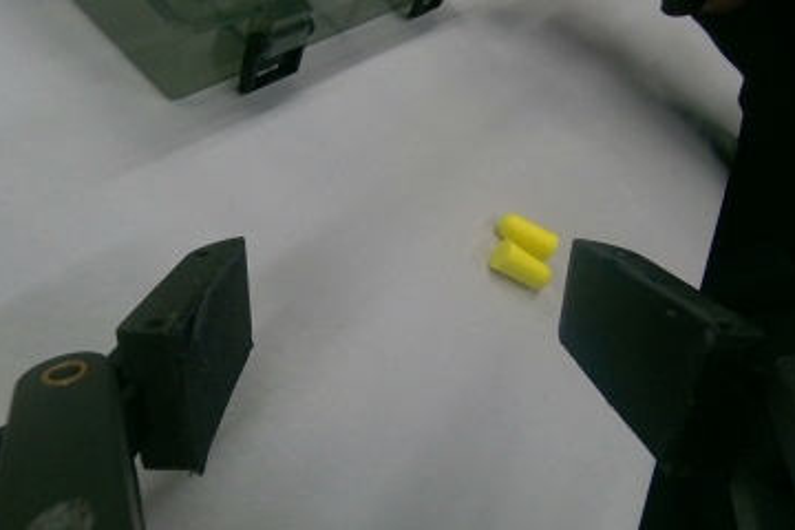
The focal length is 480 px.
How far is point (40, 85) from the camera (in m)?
0.147
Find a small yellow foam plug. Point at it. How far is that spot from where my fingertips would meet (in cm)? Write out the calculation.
Where the fingertips would meet: at (400, 273), depth ≈ 11.2 cm
Small yellow foam plug: at (515, 263), depth ≈ 18.5 cm
Ahead = object depth - fingertip depth = 18.5 - 11.2 = 7.3 cm
Right of the fingertips ≈ 5.1 cm
Down from the fingertips ≈ -0.2 cm
Straight-line distance = sqrt(ahead^2 + right^2 + down^2) = sqrt(7.3^2 + 5.1^2 + (-0.2)^2) = 8.9 cm
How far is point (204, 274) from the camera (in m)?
0.080
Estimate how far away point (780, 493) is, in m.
0.060
